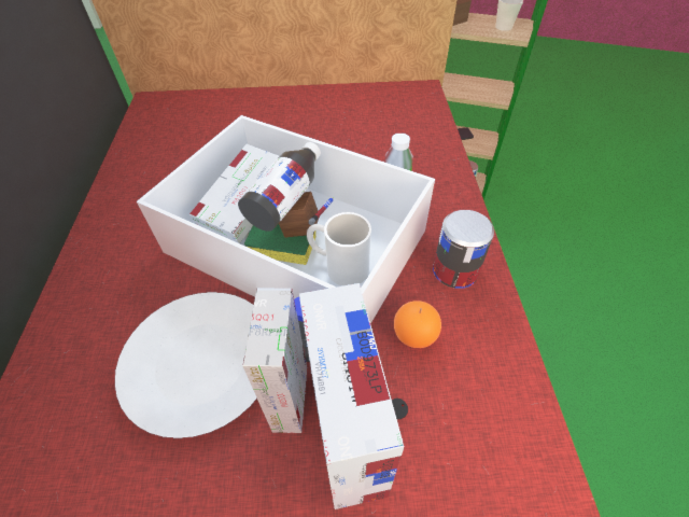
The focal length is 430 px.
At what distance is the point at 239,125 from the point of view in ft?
2.617

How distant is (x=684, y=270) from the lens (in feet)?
5.308

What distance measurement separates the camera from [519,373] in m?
0.603

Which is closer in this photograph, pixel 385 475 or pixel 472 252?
pixel 385 475

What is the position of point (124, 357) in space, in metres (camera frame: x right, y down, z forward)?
(-0.308, 0.138, 0.606)

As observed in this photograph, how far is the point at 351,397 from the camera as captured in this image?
37.7 cm

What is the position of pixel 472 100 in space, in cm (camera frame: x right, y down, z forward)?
(45.4, -56.1, 154.3)

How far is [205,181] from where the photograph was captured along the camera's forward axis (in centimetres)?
77.1

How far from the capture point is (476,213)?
2.120 feet

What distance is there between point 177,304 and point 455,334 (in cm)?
42.3

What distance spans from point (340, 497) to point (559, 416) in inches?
12.13

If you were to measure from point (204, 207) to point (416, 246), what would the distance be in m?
0.367

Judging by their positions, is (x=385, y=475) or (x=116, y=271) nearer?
(x=385, y=475)

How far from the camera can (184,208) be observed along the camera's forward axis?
0.750 metres

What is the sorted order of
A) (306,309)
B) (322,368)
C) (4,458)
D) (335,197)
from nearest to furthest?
(322,368) → (306,309) → (4,458) → (335,197)

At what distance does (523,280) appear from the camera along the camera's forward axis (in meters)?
1.601

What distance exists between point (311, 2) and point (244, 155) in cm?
42.4
